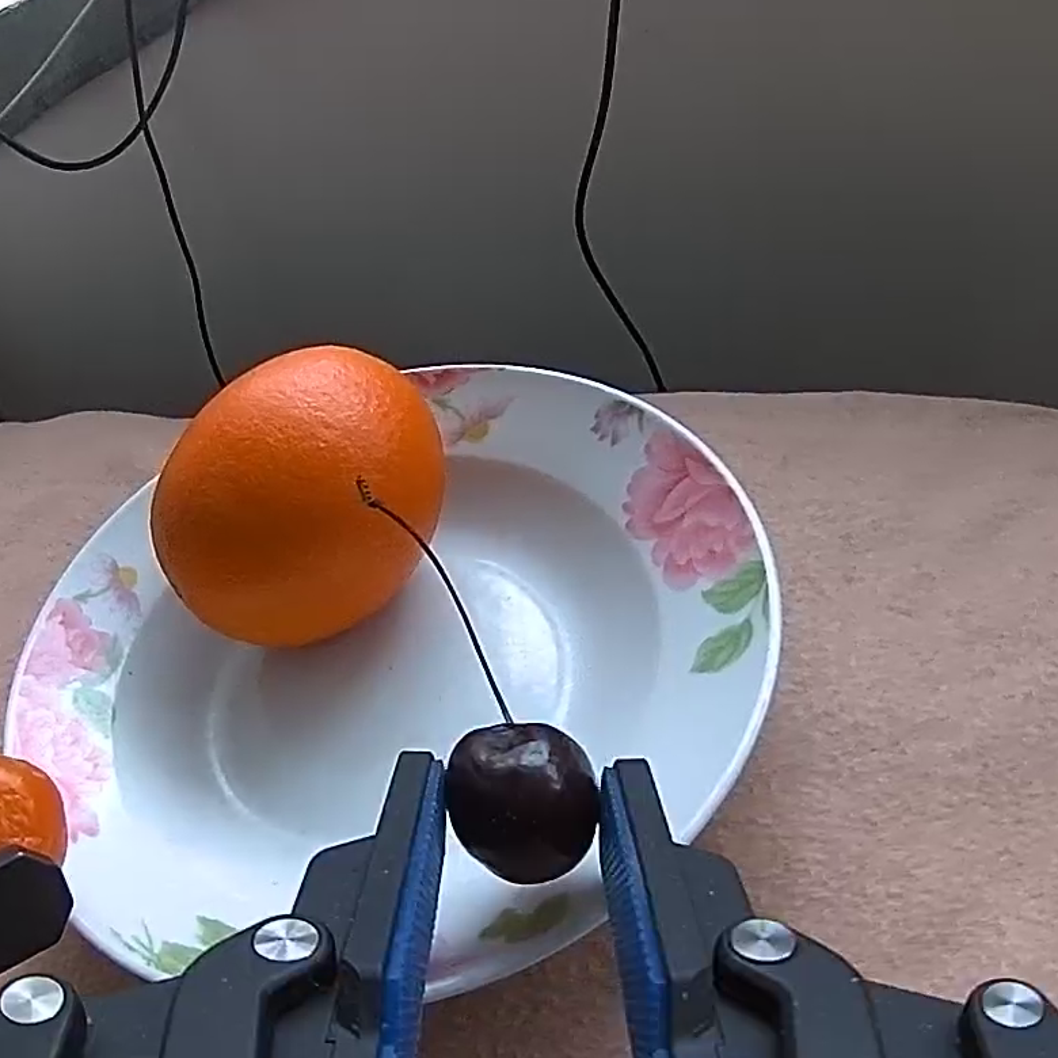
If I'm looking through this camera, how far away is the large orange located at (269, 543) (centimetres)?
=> It's roughly 17.1cm from the lens.
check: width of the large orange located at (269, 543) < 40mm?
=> no
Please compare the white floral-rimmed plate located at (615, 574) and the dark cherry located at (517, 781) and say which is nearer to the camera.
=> It's the dark cherry.
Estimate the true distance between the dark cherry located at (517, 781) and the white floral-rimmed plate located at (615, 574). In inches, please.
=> Around 3.5in, point to point.
